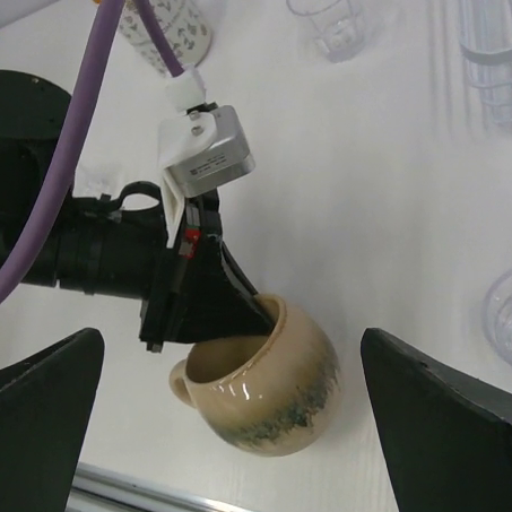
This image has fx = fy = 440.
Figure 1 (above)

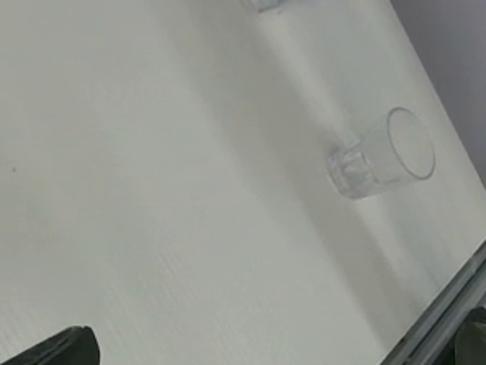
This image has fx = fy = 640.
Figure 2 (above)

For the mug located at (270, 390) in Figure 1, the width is 93 millimeters.
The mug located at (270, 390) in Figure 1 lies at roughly 259 millimeters from the camera.
